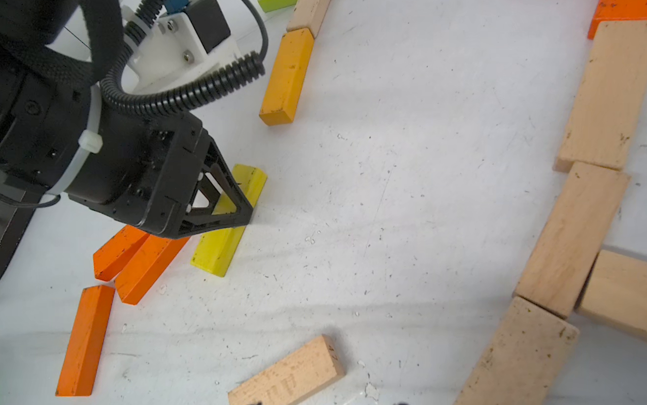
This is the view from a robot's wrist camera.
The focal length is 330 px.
farthest of pixel (601, 39) and pixel (475, 396):
Pixel (601, 39)
pixel (330, 114) z-depth:
29 cm
depth to pixel (586, 82):
20 cm
depth at pixel (0, 122):
15 cm
estimated depth of pixel (528, 52):
24 cm
